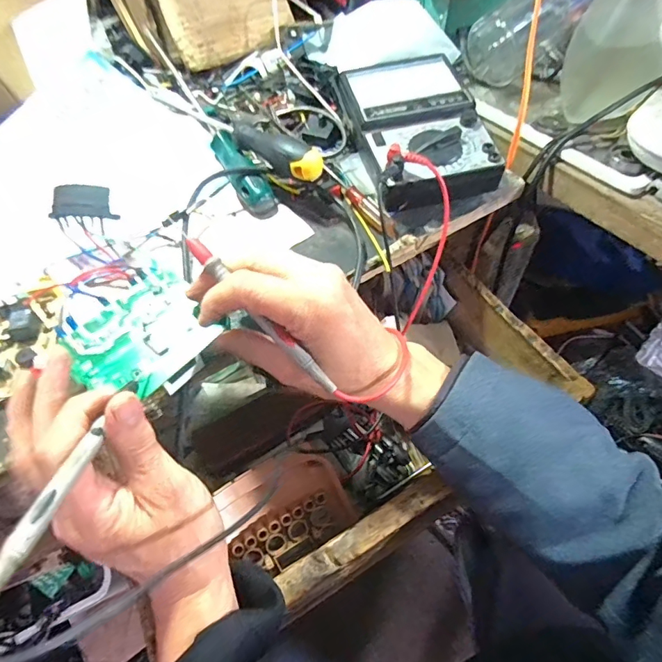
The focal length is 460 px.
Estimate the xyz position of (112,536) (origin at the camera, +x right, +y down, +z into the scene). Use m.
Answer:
(-0.112, 0.105, 0.234)

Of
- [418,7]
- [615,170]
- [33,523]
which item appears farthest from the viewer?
[418,7]

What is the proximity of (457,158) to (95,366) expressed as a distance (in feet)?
1.084

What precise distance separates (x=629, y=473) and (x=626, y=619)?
0.096 meters

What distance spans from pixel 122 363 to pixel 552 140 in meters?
0.429

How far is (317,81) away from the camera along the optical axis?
49.2 cm

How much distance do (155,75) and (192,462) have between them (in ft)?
1.478

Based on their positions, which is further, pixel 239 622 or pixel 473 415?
pixel 473 415

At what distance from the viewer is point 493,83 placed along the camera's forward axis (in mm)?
499

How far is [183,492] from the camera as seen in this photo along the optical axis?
0.260m

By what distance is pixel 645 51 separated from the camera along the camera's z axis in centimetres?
41.0

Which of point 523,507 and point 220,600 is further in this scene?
point 523,507

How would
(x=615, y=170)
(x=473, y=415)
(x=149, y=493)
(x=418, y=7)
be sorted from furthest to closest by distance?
1. (x=418, y=7)
2. (x=615, y=170)
3. (x=473, y=415)
4. (x=149, y=493)

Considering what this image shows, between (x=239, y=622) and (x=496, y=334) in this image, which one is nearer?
(x=239, y=622)

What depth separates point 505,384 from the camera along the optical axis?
321mm

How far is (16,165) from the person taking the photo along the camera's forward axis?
445 mm

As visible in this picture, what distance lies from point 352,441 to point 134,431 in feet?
0.898

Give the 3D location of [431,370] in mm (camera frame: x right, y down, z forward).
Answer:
(70, 27, 317)

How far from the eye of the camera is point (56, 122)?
1.504 feet

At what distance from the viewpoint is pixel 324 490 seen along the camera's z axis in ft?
1.307

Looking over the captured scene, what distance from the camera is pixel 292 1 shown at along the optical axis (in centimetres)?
51.8

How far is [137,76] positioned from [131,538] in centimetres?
51.2

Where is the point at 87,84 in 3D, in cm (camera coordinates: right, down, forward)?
(-24.8, -25.1, 46.6)
